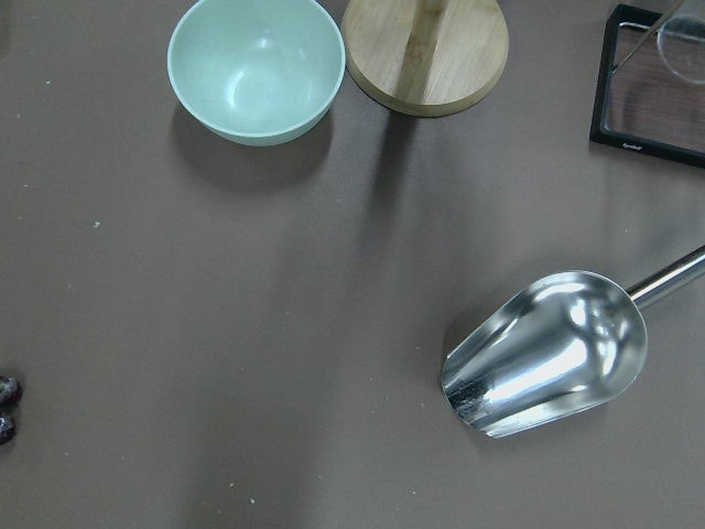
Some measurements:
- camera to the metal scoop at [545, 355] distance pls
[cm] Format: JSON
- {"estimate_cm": 37.8}
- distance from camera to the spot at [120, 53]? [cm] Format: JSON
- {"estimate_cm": 44.6}
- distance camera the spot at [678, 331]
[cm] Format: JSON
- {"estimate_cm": 40.9}
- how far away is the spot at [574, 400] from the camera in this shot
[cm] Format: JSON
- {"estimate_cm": 36.7}
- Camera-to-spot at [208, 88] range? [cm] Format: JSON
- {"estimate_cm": 41.7}
